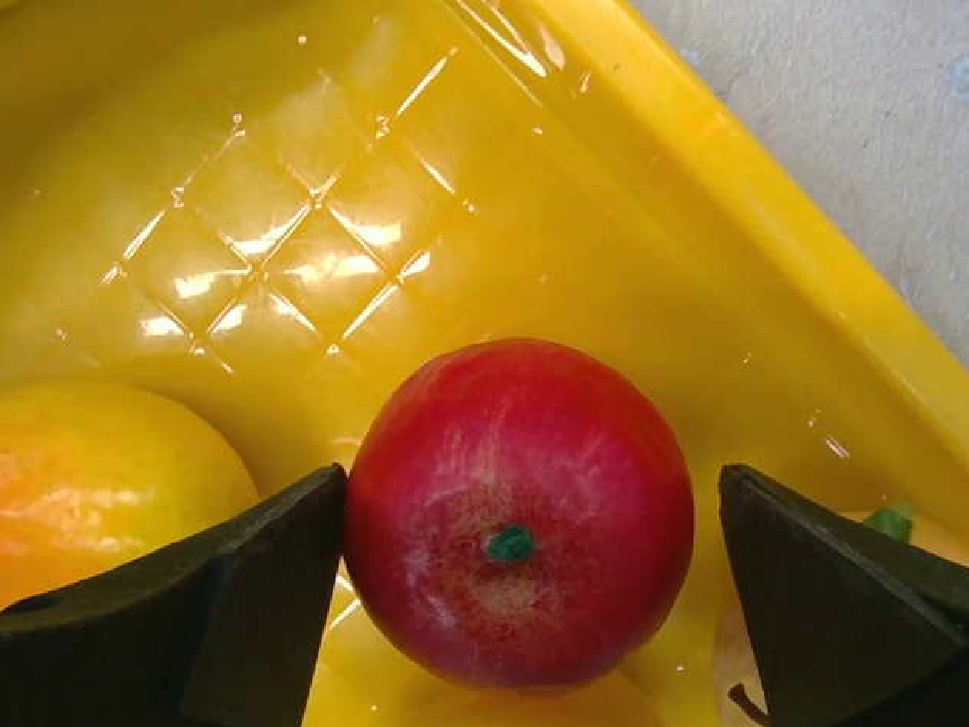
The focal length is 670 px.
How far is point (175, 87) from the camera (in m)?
0.168
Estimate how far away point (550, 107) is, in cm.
16.5
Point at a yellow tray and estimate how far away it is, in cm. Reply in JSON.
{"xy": [800, 311], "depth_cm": 12.4}
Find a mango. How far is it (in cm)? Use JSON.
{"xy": [45, 494], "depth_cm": 14.0}
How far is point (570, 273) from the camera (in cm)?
17.5
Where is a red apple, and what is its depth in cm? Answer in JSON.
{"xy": [522, 510], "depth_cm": 11.5}
